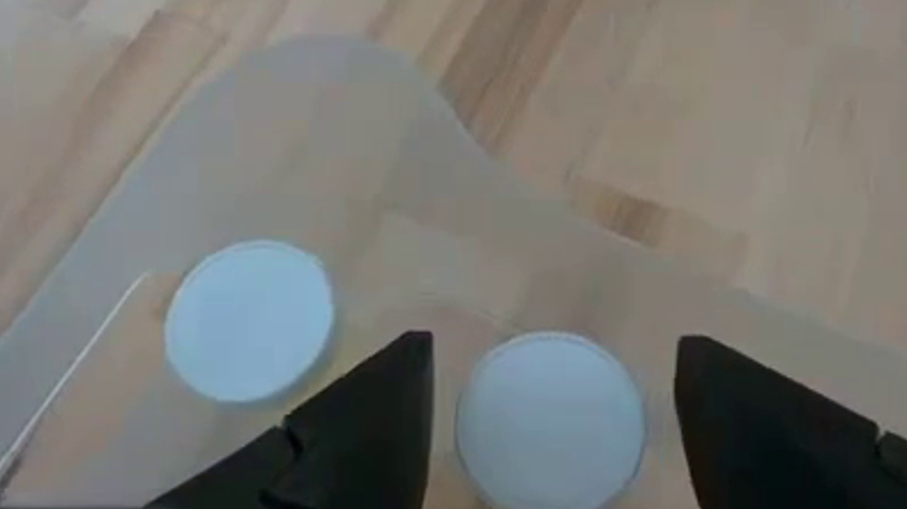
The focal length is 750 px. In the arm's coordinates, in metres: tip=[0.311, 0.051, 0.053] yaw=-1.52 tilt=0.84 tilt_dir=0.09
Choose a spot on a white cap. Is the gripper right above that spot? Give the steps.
White cap: pixel (551, 415)
Spot straight below the gripper: (566, 379)
Error right in the image ≈ -0.004 m
Error up in the image ≈ -0.010 m
Image right, in the arm's axes = (cos(yaw), sin(yaw)) = (cos(-1.52), sin(-1.52)) = (0.051, -0.999)
Image up, in the arm's axes = (-sin(yaw), cos(yaw)) = (0.999, 0.051)
Move = error right × image right + error up × image up = -0.004 × (0.051, -0.999) + (-0.010) × (0.999, 0.051) = (-0.010, 0.003) m
Target = tip + move = (0.311, 0.051) + (-0.010, 0.003) = (0.301, 0.054) m
Length of the move = √((-0.010)² + 0.003²) = 0.010 m
Lined up (within 0.02 m)? 0.010 < 0.02, so yes
